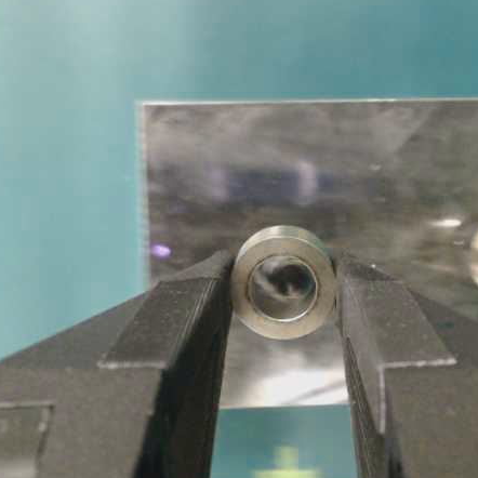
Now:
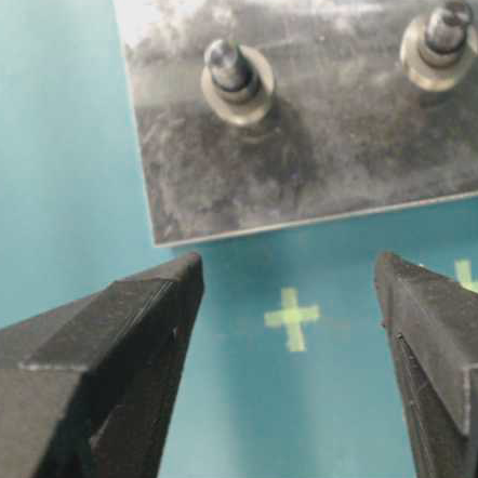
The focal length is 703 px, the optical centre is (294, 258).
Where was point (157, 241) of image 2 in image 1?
hidden
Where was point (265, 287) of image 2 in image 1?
[265, 436]
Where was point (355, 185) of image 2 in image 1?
hidden
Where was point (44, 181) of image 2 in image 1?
[20, 286]
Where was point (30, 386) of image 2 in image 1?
on the gripper
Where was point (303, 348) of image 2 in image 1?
out of view
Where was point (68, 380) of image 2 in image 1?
on the gripper
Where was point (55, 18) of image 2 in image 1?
[53, 92]
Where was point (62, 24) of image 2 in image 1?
[60, 100]
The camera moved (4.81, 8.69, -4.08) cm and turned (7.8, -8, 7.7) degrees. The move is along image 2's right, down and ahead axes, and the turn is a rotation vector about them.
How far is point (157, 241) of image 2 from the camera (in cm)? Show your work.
Match in image 1: hidden, so can't triangulate
Depth ≈ 26.5 cm
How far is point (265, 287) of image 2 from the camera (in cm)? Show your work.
Match in image 1: (265, 436)
Lens distortion: small
With the camera's turn undone = (265, 436) rotated by (-7.8, 8, -7.7) degrees = (396, 539)
Shift in y = 539 - 287 = 252 px
Pixels from centre = 539 - 258 = 281 px
Depth = (focal length × move down - pixels from centre × move ahead) / shift = (703 × 8.69 - 281 × (-4.08)) / 252 = (6109.07 - (-1146.48)) / 252 = 7255.55 / 252 = 28.8 cm
